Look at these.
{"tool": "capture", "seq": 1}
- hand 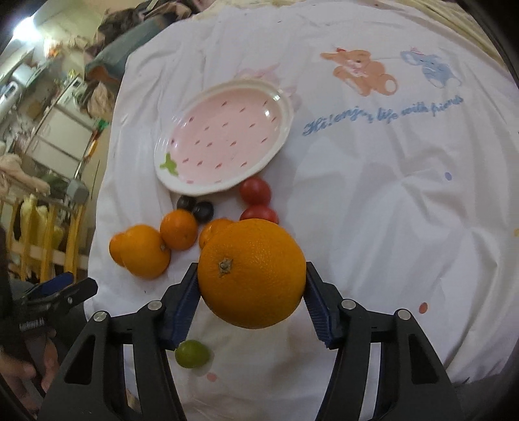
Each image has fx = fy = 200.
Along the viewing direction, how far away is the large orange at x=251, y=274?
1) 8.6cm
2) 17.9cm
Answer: 1)
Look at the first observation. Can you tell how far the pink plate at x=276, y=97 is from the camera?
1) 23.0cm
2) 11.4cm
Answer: 1)
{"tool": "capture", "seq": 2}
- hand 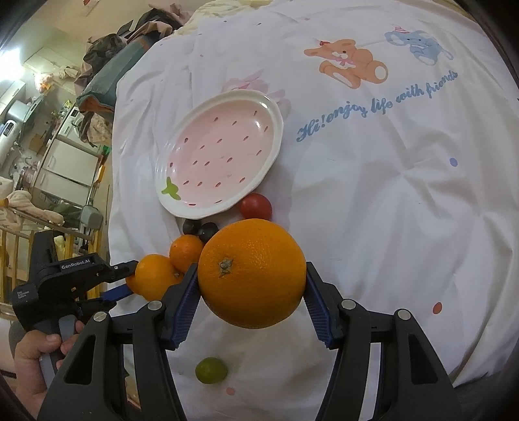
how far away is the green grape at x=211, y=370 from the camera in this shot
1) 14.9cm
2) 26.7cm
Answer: 1)
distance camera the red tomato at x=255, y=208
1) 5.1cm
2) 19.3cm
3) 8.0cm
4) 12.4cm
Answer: 2)
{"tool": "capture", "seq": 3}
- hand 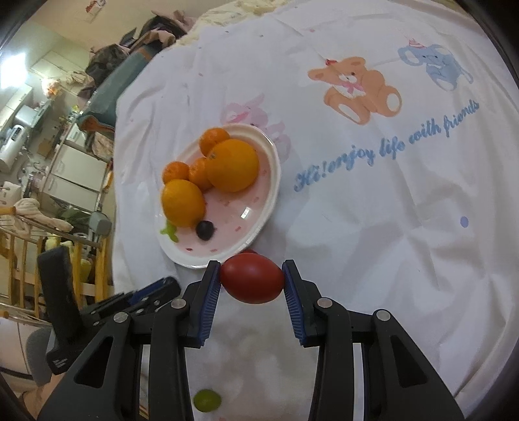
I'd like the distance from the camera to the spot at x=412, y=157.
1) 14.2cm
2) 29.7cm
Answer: 1)
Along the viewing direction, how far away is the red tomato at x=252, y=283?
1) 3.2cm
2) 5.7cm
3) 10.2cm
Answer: 3)
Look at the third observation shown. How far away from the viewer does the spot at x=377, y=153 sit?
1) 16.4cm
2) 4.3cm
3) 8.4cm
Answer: 1)
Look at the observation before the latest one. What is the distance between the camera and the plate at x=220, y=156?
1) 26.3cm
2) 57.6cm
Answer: 1)
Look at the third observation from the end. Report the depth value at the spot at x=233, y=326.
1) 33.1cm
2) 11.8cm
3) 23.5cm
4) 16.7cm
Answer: 4)
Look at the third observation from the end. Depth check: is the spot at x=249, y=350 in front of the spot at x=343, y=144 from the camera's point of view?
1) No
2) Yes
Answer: 2)
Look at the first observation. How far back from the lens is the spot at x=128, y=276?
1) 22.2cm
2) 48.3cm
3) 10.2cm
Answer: 1)
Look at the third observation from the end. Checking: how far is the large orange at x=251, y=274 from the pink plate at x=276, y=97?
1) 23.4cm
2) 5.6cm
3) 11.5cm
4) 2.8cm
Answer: 1)
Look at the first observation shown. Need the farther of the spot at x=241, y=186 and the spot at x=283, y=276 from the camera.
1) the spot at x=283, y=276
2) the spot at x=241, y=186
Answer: 2)
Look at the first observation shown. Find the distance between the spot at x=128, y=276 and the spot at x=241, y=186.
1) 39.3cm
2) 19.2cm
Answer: 2)
